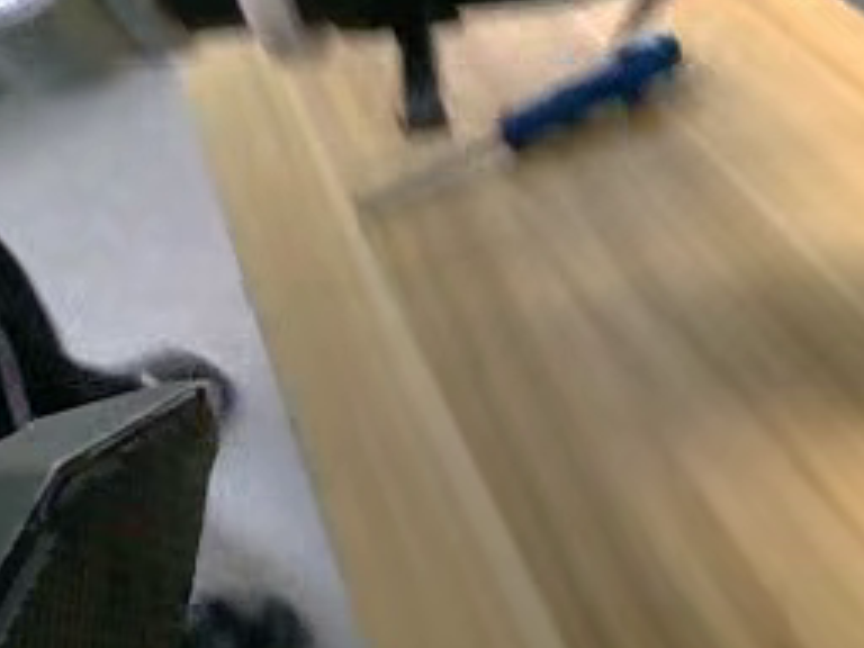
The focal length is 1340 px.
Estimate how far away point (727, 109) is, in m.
0.548
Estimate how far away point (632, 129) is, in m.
0.555
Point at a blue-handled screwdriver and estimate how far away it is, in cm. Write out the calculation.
Position in the image: (646, 62)
Opposite edges: (419, 194), (680, 45)
Size in the image = √((680 - 419)² + (194 - 45)²) = 301 px
Real size ≈ 13.2 cm
Depth = focal length × real size / size in the image = 1340 × 13.2 / 301 = 58.8 cm
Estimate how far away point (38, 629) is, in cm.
7.0
